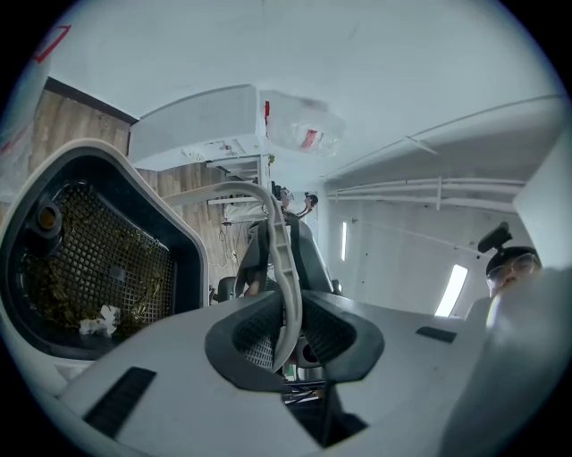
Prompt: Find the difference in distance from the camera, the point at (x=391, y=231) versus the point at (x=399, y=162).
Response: About 1.1 meters

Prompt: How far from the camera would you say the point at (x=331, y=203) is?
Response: About 3.9 meters

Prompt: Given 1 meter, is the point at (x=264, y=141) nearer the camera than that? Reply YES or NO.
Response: YES

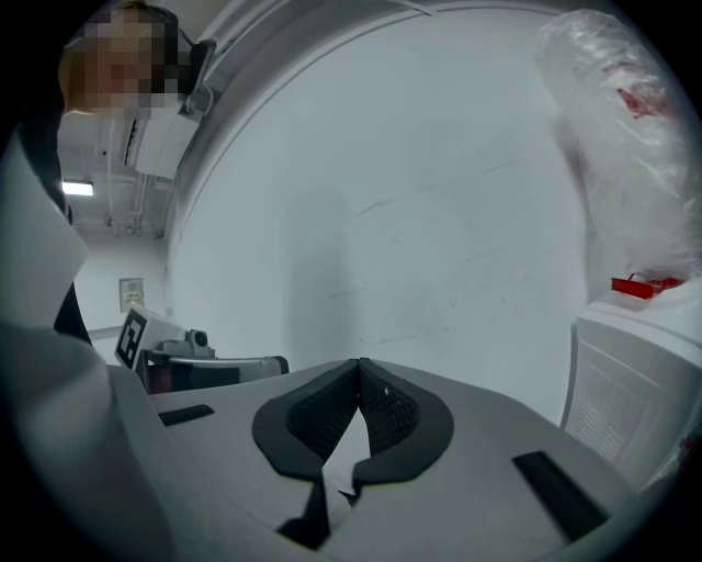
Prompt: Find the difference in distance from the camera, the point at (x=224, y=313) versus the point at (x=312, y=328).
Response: About 0.2 meters

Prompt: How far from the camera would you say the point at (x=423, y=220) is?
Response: About 0.3 meters

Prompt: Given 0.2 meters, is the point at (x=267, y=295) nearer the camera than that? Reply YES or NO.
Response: NO

